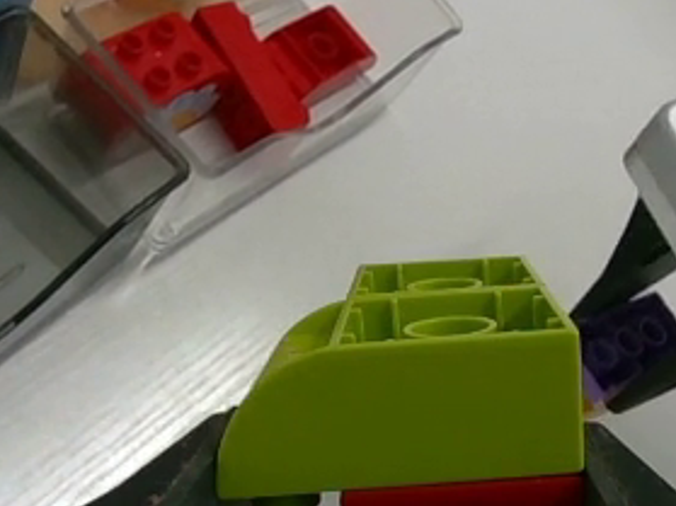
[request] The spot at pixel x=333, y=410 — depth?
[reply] 12 cm
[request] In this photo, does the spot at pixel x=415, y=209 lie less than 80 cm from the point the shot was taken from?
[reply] yes
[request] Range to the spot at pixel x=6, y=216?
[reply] 37 cm
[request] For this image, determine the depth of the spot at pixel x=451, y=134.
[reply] 49 cm
